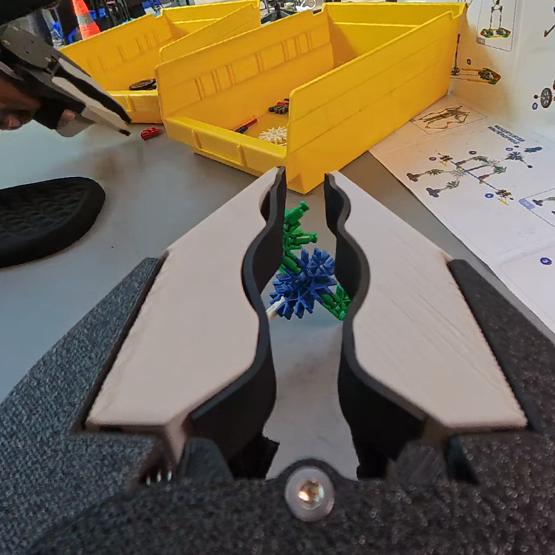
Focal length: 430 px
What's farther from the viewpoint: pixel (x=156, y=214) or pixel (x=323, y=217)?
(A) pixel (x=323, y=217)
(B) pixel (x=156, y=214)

B

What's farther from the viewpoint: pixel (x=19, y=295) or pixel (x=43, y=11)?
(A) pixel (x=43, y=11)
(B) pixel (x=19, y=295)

A

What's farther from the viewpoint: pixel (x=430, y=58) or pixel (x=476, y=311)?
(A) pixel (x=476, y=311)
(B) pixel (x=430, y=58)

B

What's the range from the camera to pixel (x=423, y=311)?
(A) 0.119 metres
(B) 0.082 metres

B

